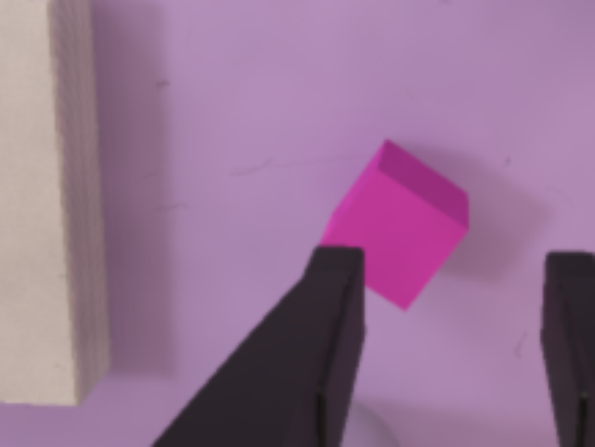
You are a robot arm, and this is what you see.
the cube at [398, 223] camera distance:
7.7in
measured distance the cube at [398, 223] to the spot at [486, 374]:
2.6in
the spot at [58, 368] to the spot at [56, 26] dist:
3.4in
